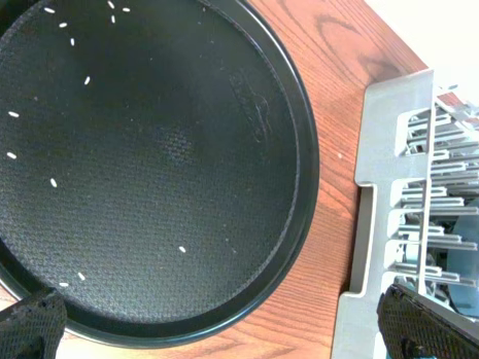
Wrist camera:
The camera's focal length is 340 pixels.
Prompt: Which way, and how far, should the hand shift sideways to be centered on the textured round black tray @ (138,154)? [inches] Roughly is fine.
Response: left: 3 inches

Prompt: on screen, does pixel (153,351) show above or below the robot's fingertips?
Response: below

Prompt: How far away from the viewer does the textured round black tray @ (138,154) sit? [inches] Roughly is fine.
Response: 12 inches

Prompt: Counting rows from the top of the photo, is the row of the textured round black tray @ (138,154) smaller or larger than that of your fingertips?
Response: smaller

